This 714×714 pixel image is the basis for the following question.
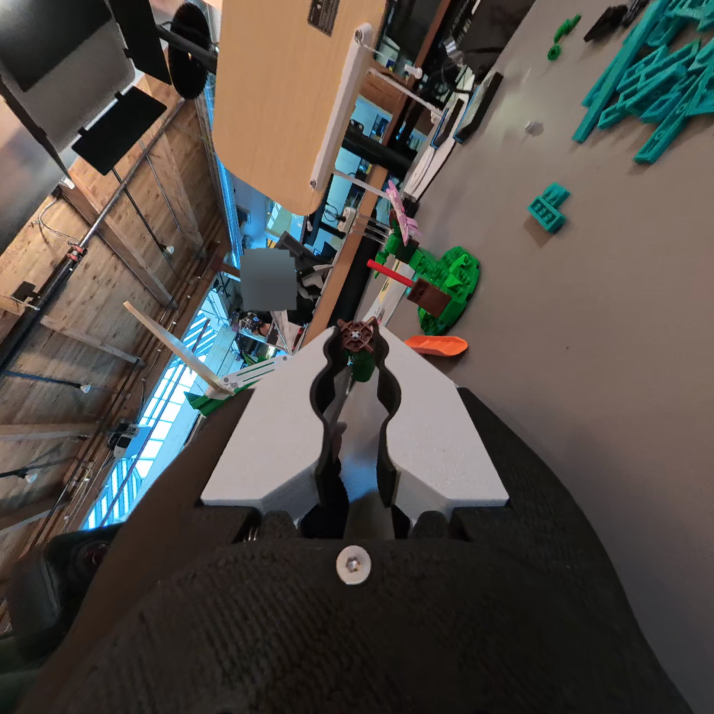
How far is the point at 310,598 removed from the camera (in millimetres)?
46

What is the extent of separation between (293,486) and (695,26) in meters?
0.21

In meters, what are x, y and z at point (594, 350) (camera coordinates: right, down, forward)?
(0.080, -0.002, 0.101)

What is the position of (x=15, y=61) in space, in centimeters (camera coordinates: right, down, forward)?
(-53.9, -46.6, 47.2)

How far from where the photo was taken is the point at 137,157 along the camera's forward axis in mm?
3746

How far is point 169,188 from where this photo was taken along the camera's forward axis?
173.21 inches

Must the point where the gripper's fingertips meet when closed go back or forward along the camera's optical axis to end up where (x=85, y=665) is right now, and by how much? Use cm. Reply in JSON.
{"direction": "back", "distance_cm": 11.1}

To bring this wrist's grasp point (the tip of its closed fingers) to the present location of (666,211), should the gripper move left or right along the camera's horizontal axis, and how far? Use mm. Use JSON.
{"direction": "right", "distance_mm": 100}

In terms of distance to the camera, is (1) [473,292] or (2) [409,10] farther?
(2) [409,10]

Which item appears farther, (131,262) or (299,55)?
(131,262)

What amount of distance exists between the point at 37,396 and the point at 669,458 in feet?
17.79

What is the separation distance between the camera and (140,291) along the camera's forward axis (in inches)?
194.84

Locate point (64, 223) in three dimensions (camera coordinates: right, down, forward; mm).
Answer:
(-3065, -1397, 3139)

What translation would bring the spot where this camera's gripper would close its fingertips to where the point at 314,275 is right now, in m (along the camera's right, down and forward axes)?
(-0.109, -0.196, 0.618)

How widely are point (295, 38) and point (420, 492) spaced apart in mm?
611

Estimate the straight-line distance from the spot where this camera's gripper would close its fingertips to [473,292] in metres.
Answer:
0.09

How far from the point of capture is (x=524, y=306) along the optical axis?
5.61 inches

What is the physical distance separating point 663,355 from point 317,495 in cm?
10.0

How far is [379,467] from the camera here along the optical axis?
0.08 metres

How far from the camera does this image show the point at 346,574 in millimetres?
51

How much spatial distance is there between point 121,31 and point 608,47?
2.917 feet

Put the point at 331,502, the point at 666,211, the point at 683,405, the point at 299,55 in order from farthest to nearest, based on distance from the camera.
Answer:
the point at 299,55 > the point at 331,502 > the point at 666,211 > the point at 683,405

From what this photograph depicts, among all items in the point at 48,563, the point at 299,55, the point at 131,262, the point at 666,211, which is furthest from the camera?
the point at 131,262

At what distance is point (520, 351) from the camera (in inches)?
5.25

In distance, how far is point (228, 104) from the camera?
513 millimetres

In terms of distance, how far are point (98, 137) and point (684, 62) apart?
3.027ft

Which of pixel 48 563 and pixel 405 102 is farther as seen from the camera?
pixel 405 102
